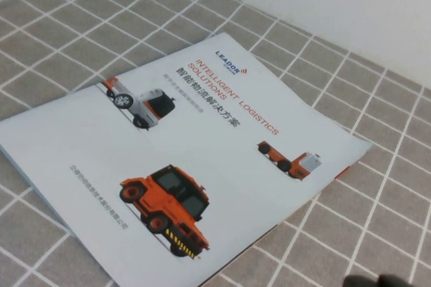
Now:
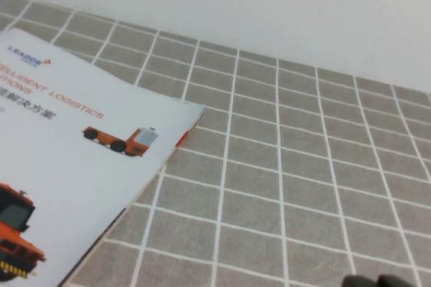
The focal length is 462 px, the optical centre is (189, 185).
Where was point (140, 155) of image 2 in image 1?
[301, 179]
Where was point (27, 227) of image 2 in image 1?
[201, 218]
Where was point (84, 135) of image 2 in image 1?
[258, 148]
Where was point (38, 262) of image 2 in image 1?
[203, 249]
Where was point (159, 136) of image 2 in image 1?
[321, 164]
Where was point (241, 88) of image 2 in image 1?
[414, 129]
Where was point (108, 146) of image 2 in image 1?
[275, 163]
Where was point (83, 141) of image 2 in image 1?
[256, 154]
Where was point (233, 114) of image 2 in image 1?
[398, 156]
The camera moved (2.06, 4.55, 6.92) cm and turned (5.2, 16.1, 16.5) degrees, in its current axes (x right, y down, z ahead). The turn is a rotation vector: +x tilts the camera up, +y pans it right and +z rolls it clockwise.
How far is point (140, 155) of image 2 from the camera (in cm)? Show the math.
In image 1: (301, 179)
Lens distortion: small
Without the rotation = (301, 179) rotated by (-5.2, -16.1, -16.5) degrees = (171, 208)
Disparity in y = 208 - 155 = 53 px
Pixels from centre = 208 - 185 = 23 px
Depth = (focal length * move down - pixels from centre * move ahead) / disparity = (462 * 4.55 - 23 * 6.92) / 53 = (2102.1 - 159.16) / 53 = 1942.94 / 53 = 36.7 cm
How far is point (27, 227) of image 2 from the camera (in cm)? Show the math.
In image 1: (201, 218)
Lens distortion: small
Without the rotation = (201, 218) rotated by (-5.2, -16.1, -16.5) degrees = (85, 276)
Disparity in x = 85 - 27 = 58 px
Pixels from centre = 85 - 189 = -104 px
Depth = (focal length * move right - pixels from centre * move ahead) / disparity = (462 * 2.06 - (-104) * 6.92) / 58 = (951.72 - (-719.68)) / 58 = 1671.4 / 58 = 28.8 cm
